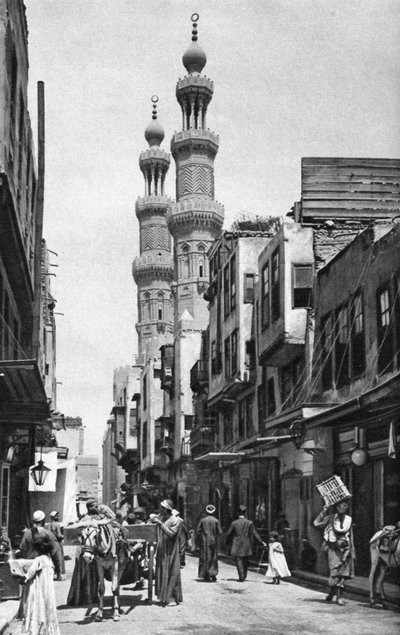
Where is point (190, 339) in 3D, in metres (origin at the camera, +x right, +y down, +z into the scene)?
(-0.57, 1.31, 57.41)

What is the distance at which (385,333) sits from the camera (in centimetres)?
1955

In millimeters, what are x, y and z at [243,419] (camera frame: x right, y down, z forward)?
(1672, 3922, 37062)

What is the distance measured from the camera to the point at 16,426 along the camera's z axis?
23203 millimetres

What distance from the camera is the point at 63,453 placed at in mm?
35812

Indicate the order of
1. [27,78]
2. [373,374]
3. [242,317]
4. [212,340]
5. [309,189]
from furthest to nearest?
[212,340] > [242,317] > [309,189] > [27,78] > [373,374]

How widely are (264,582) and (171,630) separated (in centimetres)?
861

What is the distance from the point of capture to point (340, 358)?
75.9 feet

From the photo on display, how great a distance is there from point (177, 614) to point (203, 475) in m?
35.0

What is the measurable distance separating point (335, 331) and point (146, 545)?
8774 mm

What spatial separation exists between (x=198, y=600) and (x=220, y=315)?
2369cm

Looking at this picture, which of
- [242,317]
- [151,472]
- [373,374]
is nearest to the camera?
[373,374]

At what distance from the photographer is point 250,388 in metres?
35.1

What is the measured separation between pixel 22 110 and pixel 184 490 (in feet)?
119

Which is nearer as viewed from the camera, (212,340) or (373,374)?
(373,374)

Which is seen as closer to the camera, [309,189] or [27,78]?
[27,78]

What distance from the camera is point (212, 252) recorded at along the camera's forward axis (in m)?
43.3

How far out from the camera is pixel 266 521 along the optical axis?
30.8 m

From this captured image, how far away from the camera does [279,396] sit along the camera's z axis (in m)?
30.1

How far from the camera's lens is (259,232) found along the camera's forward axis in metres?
38.2

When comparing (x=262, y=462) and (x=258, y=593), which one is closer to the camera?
(x=258, y=593)

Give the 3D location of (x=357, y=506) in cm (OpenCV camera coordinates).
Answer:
(355, 426, 2170)

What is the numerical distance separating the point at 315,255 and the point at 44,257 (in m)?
22.3
